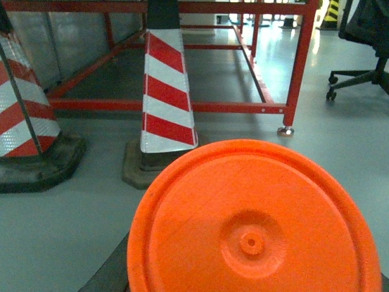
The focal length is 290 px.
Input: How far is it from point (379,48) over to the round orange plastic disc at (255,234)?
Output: Roughly 1843mm
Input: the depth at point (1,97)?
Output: Roughly 929mm
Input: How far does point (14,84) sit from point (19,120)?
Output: Roughly 120mm
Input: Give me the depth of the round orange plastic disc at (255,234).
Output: Roughly 62mm
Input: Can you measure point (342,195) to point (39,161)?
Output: Roughly 1135mm
